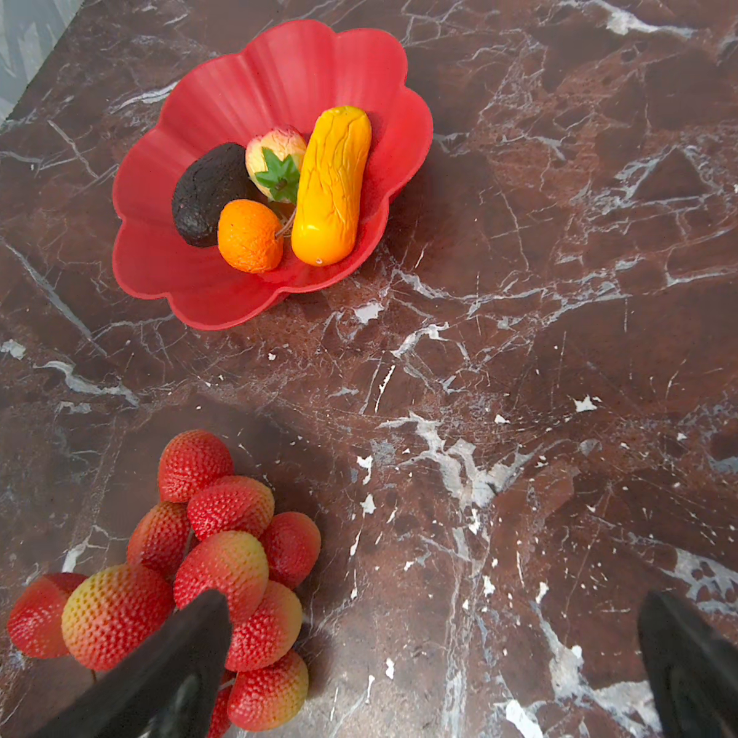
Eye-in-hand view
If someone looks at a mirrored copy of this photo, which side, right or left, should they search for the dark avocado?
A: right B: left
A

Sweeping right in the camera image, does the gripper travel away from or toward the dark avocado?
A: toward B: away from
B

